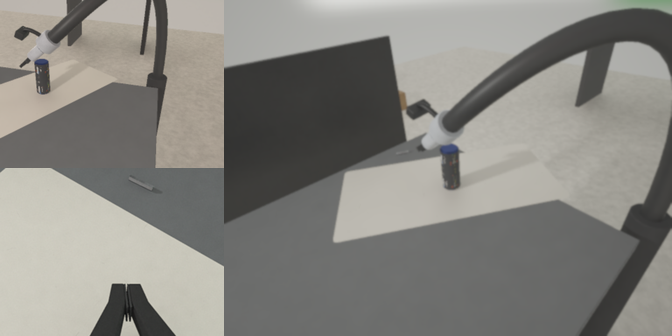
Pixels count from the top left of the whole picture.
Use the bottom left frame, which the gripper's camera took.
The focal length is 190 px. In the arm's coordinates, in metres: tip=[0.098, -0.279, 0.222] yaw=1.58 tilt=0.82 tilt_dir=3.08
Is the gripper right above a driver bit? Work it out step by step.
Driver bit: pixel (141, 182)
Going straight down, the gripper lands at: (110, 309)
Error right in the picture ≈ 0.048 m
Error up in the picture ≈ 0.200 m
Picture right, in the arm's axes = (cos(yaw), sin(yaw)) = (cos(1.58), sin(1.58)) = (-0.009, 1.000)
Picture up, in the arm's axes = (-sin(yaw), cos(yaw)) = (-1.000, -0.009)
Move = error right × picture right + error up × picture up = 0.048 × (-0.009, 1.000) + 0.200 × (-1.000, -0.009) = (-0.200, 0.046) m
New position = tip + move = (0.098, -0.279) + (-0.200, 0.046) = (-0.102, -0.233) m
Distance to move = √((-0.200)² + 0.046²) = 0.205 m
Lined up (within 0.02 m)? 0.205 ≥ 0.02, so no
